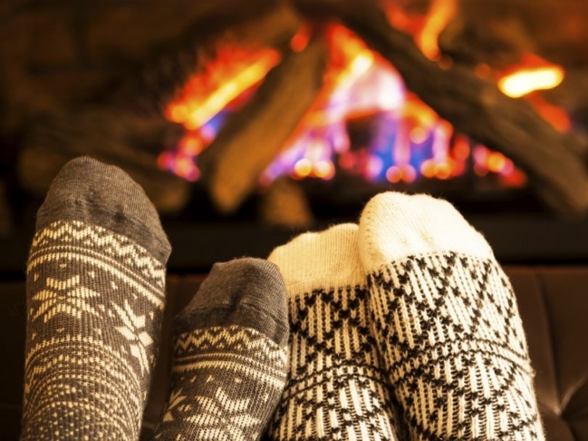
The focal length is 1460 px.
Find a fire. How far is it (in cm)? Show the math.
Position in the image: (365, 107)
Edge pixels: (167, 110), (564, 113)
Size in pixels = √((564 - 167)² + (113 - 110)²) = 397 px
True size ≈ 55.9 cm
Distance = focal length × true size / size in pixels = 1460 × 55.9 / 397 = 205.6 cm
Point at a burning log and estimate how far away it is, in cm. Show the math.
Position in the image: (261, 128)
Edge pixels: (213, 201), (322, 44)
Size in pixels = √((322 - 213)² + (201 - 44)²) = 191 px
True size ≈ 25.9 cm
Distance = focal length × true size / size in pixels = 1460 × 25.9 / 191 = 198.0 cm
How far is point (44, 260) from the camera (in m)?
1.398
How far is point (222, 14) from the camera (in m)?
2.005
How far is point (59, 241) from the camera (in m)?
1.407
